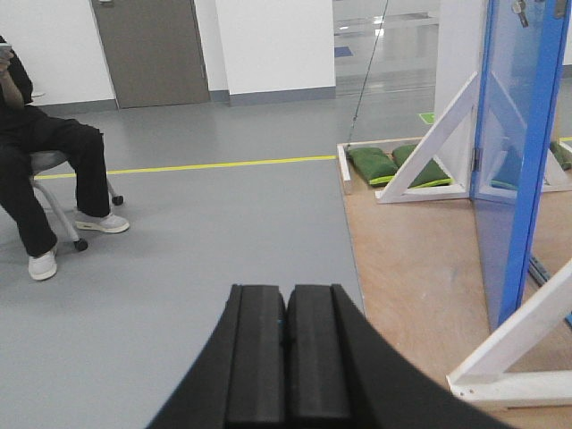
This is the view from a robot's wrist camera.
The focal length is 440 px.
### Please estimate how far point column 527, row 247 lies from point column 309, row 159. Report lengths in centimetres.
181 cm

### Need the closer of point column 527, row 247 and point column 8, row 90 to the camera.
Point column 527, row 247

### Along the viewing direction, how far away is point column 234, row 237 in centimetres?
200 cm

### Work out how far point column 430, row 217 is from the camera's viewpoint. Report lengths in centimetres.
195 cm

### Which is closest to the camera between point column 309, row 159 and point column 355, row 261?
Point column 355, row 261

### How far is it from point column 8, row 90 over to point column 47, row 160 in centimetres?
38 cm

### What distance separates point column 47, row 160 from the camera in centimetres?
189 cm

